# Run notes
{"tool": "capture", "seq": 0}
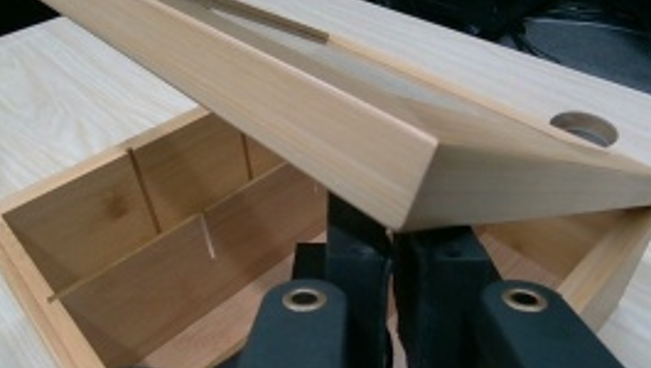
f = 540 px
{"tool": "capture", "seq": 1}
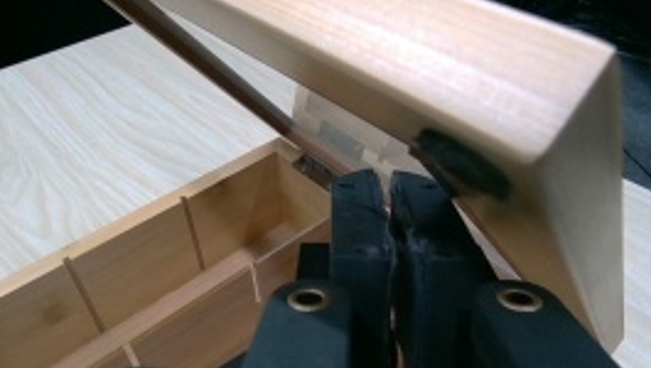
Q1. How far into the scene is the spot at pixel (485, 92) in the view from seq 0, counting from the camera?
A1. 0.456m

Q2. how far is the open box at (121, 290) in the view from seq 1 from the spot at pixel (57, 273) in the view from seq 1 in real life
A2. 0.045m

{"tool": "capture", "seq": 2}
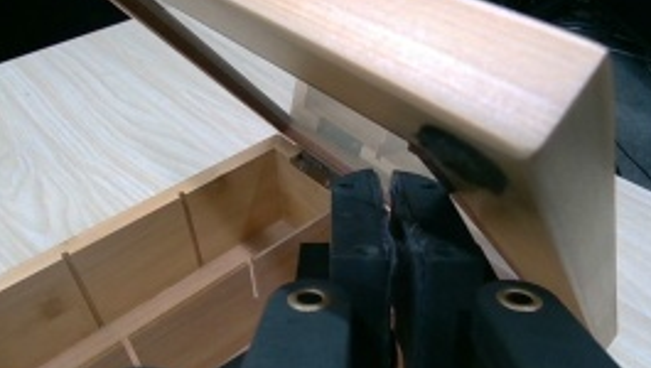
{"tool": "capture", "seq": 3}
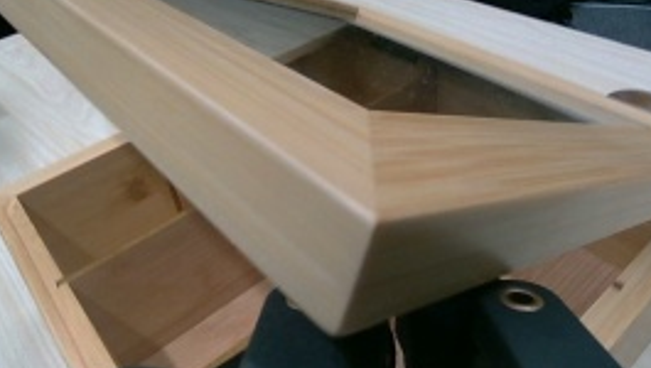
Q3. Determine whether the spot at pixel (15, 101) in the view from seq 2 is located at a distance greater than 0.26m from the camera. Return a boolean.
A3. true

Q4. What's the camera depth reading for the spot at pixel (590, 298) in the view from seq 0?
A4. 0.201m

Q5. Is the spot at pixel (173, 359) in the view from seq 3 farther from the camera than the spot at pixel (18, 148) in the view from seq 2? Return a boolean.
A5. false

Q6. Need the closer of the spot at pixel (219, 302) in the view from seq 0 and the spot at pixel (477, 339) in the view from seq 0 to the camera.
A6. the spot at pixel (477, 339) in the view from seq 0

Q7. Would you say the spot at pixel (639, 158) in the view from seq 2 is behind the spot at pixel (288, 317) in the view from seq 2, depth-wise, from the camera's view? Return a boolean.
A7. true

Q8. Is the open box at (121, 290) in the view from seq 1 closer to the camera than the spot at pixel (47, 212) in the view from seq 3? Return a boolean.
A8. false

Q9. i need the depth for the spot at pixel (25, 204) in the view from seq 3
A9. 0.250m

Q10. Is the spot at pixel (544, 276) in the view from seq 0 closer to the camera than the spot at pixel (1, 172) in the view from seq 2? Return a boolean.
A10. true

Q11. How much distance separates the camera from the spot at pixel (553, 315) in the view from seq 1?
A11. 0.066m

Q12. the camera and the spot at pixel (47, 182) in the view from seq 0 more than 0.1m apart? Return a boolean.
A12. true

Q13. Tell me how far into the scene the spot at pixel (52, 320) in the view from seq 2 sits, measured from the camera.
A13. 0.298m

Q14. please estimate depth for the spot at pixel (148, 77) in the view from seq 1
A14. 0.582m

